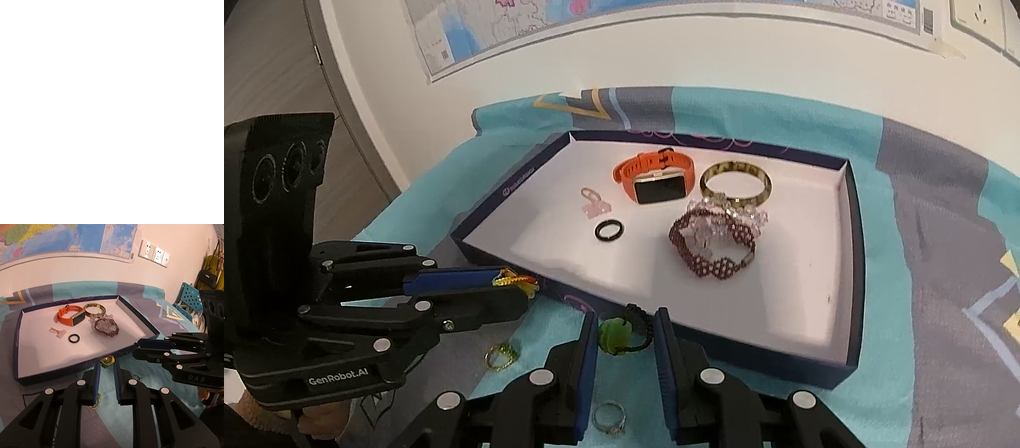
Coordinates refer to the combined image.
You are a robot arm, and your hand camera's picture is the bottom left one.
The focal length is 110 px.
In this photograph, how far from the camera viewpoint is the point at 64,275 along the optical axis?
0.938 ft

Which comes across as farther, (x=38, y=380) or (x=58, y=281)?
(x=58, y=281)

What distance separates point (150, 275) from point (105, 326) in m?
0.433

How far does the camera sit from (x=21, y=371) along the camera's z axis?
116 millimetres

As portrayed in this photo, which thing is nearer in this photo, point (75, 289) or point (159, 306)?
point (75, 289)

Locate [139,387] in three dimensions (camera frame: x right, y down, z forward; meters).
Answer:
(0.022, 0.039, 0.072)

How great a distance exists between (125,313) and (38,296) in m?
0.288

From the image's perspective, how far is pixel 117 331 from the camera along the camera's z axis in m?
0.243

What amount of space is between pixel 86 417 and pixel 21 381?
10.8cm

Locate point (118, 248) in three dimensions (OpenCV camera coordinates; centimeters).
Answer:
(2.8, -32.6, 29.6)

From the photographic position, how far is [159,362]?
125mm

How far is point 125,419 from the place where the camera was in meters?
0.122

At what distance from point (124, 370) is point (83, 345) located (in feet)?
0.405

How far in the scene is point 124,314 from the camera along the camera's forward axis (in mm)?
312

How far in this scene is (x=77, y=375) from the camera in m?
0.157

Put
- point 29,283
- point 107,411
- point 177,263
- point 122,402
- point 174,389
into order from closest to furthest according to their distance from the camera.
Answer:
point 122,402
point 107,411
point 174,389
point 29,283
point 177,263

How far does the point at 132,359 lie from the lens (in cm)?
20.6

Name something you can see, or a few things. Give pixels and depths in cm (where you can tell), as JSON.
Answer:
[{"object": "gold chain", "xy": [97, 405]}, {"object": "blue crate", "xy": [189, 299], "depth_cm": 67.4}]
